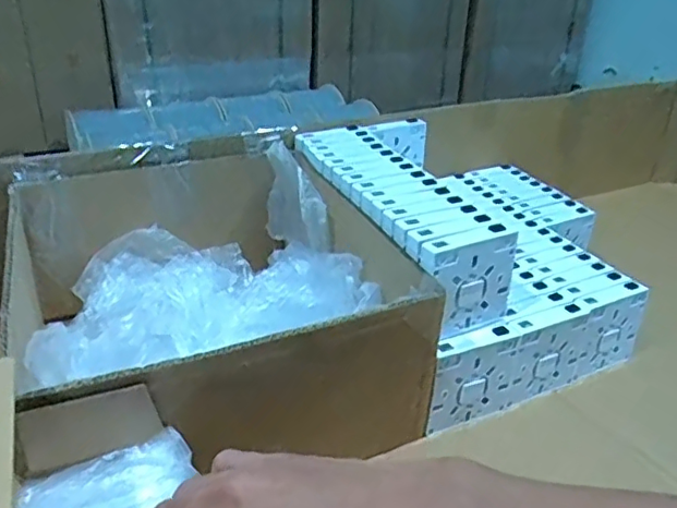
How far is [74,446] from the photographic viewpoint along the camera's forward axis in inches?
14.57

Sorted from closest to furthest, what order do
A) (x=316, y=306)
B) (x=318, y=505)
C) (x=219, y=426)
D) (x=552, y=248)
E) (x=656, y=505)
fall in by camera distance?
(x=318, y=505), (x=656, y=505), (x=219, y=426), (x=316, y=306), (x=552, y=248)

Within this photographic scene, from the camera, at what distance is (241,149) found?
0.686m

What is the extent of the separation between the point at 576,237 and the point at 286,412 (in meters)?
0.464

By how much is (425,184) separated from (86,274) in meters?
0.361

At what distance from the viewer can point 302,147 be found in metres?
0.692

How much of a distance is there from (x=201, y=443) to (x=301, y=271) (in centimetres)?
24.0

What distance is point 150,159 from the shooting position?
0.643m

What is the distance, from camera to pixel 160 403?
1.275 ft

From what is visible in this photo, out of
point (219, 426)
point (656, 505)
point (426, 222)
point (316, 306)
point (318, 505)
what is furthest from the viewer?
point (316, 306)

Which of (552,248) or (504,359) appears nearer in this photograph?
(504,359)

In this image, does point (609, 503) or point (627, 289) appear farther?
point (627, 289)

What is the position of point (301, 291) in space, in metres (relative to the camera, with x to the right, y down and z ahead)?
(-0.036, 0.037, 0.606)

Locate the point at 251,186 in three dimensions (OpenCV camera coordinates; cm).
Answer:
(-9.8, -7.6, 69.8)

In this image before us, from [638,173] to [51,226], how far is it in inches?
38.88

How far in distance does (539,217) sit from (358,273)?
29.7cm

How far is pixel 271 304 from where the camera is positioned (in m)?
0.595

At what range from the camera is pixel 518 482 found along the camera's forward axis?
11.32 inches

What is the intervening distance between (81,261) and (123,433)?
32.0 cm

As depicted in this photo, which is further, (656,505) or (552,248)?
(552,248)

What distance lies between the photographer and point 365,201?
0.579 m

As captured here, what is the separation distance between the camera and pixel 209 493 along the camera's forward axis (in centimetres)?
27.6

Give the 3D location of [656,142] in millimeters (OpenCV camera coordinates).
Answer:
(534, -187, 1038)
